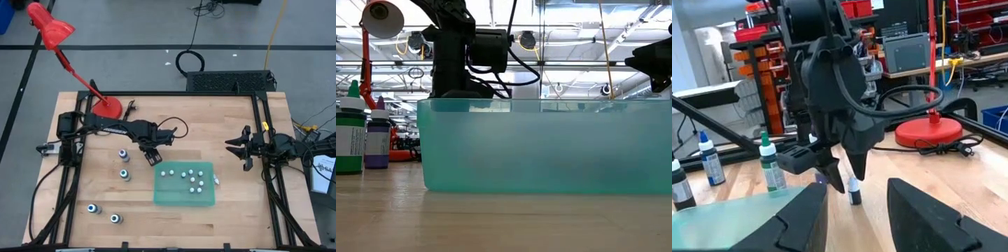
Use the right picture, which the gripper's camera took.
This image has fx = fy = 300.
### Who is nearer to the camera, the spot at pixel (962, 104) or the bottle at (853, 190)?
The bottle at (853, 190)

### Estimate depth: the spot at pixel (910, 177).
0.52 metres

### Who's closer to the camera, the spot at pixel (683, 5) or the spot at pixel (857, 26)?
The spot at pixel (857, 26)

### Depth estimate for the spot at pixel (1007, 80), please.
3.61 metres

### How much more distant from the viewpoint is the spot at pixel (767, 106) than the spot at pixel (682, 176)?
2.10 metres

